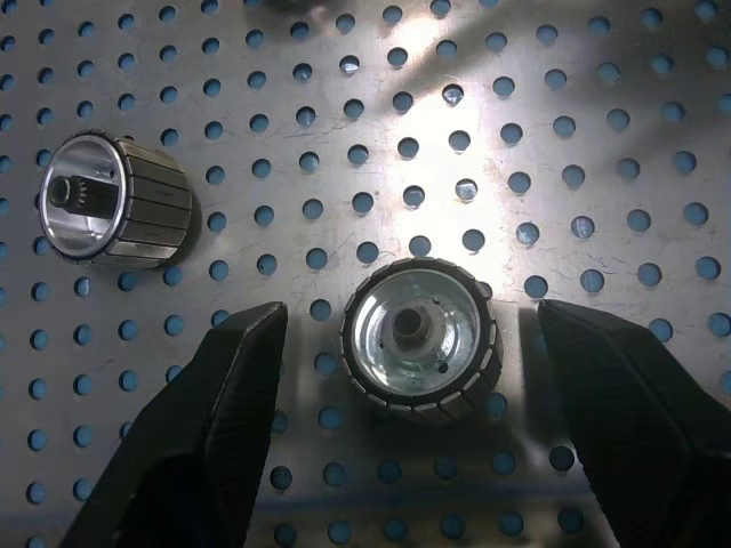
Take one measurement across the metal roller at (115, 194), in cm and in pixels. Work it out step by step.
Physical size ≈ 3.2 cm
Opposite edges: (111, 263), (119, 139)
Size in the image = sqrt((119 - 111)^2 + (263 - 139)^2) = 124 px
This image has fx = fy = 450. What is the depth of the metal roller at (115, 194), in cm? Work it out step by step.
Distance from the camera = focal length * physical size / size in the image = 450 * 3.2 / 124 = 11.6 cm
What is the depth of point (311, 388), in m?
0.122
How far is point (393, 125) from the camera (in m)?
0.131
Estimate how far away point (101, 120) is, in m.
0.146
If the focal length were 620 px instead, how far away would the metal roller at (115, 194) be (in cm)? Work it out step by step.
Distance from the camera = focal length * physical size / size in the image = 620 * 3.2 / 124 = 16.0 cm
